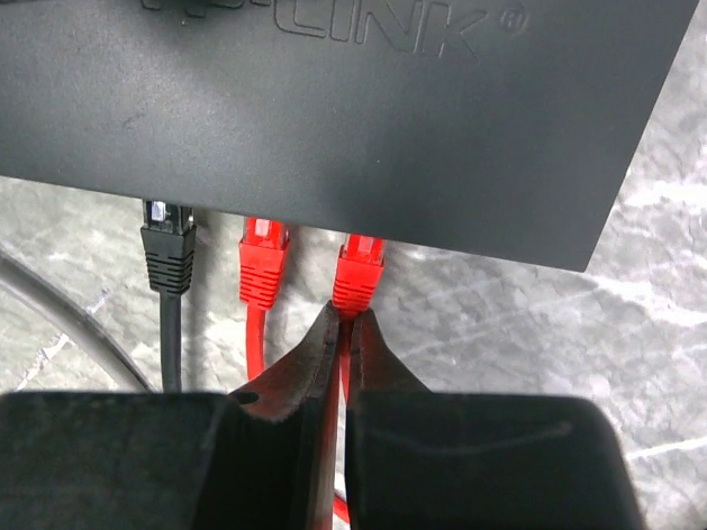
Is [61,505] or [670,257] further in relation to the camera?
[670,257]

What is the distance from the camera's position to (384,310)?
152mm

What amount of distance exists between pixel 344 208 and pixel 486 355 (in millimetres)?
83

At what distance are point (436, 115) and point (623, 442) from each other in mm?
153

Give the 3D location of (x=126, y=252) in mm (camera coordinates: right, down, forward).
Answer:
(-77, -4, 150)

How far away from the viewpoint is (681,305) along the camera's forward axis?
143 millimetres

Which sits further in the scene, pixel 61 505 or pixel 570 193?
pixel 570 193

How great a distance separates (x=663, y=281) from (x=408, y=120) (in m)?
0.104

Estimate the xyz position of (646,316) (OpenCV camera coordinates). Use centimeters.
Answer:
(9.9, 1.7, 14.6)

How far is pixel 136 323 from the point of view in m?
0.163

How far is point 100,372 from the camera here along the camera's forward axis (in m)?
0.174

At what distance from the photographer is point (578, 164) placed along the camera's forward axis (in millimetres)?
101

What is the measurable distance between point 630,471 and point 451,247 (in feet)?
0.457

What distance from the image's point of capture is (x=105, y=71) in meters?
0.094

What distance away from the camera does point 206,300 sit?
156 mm

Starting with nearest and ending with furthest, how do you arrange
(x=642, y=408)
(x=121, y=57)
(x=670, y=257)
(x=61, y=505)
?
1. (x=61, y=505)
2. (x=121, y=57)
3. (x=670, y=257)
4. (x=642, y=408)

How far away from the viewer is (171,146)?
10.2 centimetres

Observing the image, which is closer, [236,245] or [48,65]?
[48,65]

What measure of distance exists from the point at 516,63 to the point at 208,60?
0.066 m

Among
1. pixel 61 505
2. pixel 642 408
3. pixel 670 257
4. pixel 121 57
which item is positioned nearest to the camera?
pixel 61 505

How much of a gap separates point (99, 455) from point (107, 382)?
0.550ft

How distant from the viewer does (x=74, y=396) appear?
0.116 ft

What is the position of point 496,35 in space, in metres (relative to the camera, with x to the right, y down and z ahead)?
(0.030, -0.048, 0.091)
